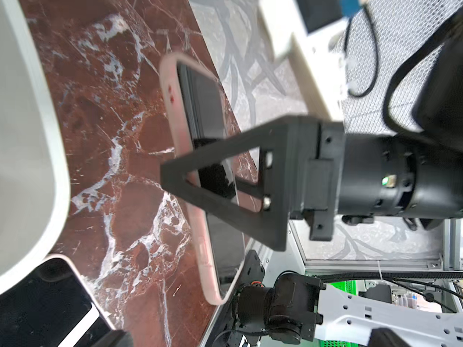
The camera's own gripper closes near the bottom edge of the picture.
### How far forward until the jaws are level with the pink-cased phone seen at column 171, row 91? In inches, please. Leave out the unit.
3.5

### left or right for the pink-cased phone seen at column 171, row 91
left

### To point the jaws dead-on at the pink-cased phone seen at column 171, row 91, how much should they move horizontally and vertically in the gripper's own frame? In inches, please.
left: 1.7, up: 3.0

